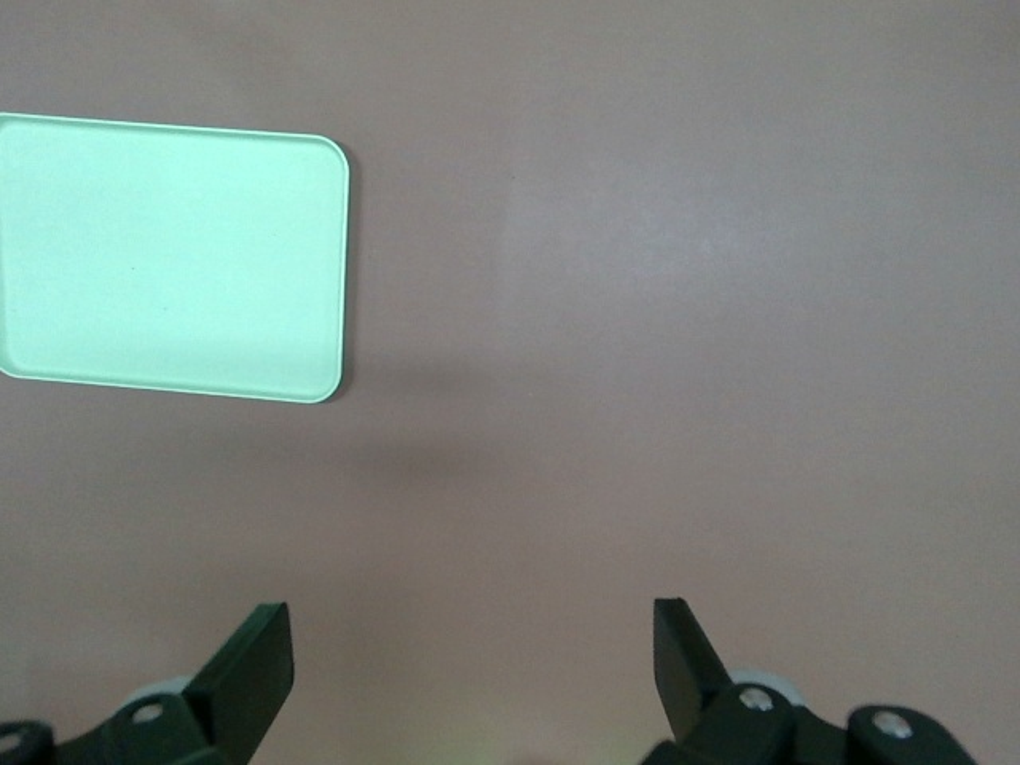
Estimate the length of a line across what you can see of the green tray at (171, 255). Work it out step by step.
Real size ≈ 26.7 cm
Edges: (160, 388), (179, 128)
Size in the image = √((179 - 160)² + (388 - 128)²) = 261 px
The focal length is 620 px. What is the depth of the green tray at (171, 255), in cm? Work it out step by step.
Distance from the camera = focal length · real size / size in the image = 620 · 26.7 / 261 = 63.4 cm
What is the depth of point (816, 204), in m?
0.591
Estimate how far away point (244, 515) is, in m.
0.675
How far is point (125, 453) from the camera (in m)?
0.671
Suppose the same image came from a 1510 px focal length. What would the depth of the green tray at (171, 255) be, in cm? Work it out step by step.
Distance from the camera = focal length · real size / size in the image = 1510 · 26.7 / 261 = 154.5 cm
